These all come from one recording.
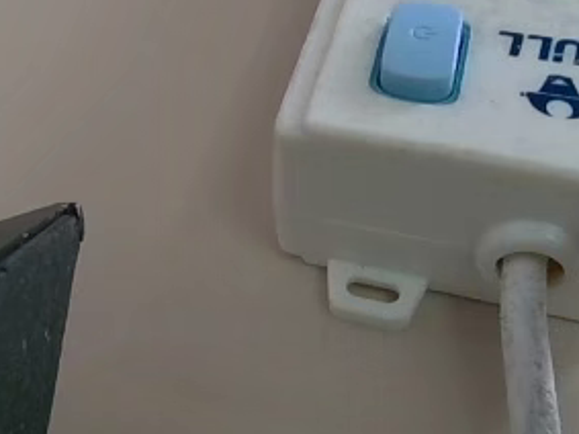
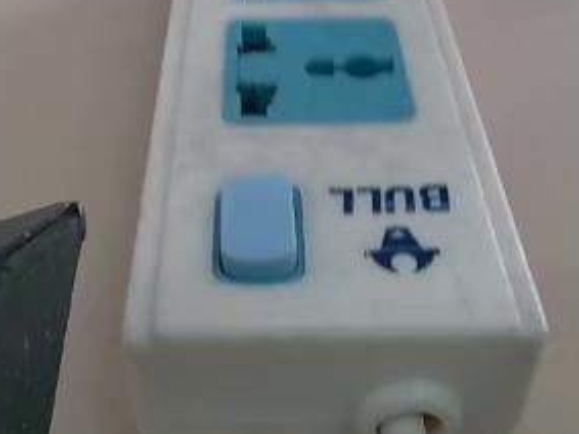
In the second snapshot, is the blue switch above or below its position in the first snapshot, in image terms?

below

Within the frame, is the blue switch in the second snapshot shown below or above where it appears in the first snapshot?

below

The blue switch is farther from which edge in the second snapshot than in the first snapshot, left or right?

right

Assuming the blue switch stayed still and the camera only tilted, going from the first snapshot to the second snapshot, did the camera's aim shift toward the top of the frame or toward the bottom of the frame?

toward the top of the frame

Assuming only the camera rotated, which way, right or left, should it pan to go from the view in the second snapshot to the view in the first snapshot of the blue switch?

left

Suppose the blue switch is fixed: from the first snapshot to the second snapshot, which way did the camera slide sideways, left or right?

right

